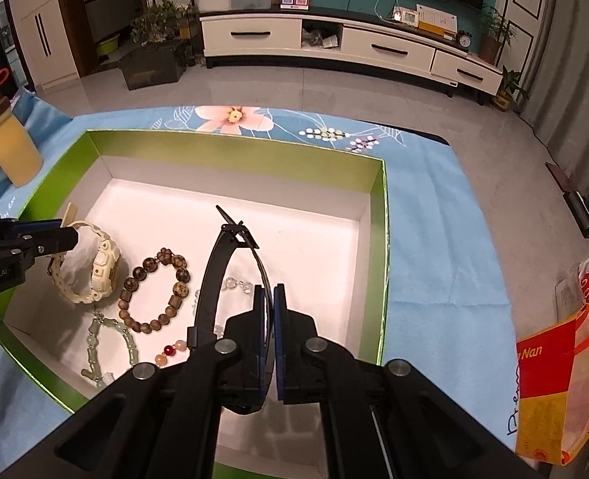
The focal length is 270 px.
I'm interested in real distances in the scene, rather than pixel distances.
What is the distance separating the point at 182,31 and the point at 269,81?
74.8 cm

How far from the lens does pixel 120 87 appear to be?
134.6cm

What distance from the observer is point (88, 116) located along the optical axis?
326 mm

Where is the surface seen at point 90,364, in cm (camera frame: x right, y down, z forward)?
(-15.4, 10.2, 14.6)

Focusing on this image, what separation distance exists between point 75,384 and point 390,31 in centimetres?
181.8

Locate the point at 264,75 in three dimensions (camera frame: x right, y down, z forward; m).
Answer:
(-0.158, -0.959, 1.360)

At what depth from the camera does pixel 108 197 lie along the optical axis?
0.23m

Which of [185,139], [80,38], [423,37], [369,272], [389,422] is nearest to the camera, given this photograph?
[389,422]

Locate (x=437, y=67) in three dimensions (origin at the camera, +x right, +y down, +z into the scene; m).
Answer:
(0.948, -1.067, 1.280)

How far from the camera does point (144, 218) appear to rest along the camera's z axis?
0.22m

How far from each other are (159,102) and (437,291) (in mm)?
1514

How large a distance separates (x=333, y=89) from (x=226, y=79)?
62.4 centimetres

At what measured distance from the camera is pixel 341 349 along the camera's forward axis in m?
0.08

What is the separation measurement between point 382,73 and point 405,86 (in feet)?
0.57

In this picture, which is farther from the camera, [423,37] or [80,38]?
[80,38]

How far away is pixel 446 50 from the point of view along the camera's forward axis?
1.17 m

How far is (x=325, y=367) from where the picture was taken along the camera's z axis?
0.07m

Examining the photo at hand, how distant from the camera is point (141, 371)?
0.202 ft

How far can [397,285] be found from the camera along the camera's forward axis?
208 mm

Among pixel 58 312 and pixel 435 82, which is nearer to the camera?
pixel 58 312

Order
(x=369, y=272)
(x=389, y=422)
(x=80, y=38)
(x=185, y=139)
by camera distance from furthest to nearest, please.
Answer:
1. (x=80, y=38)
2. (x=185, y=139)
3. (x=369, y=272)
4. (x=389, y=422)

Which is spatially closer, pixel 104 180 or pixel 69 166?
pixel 69 166

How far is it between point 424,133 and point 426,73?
59.41 inches
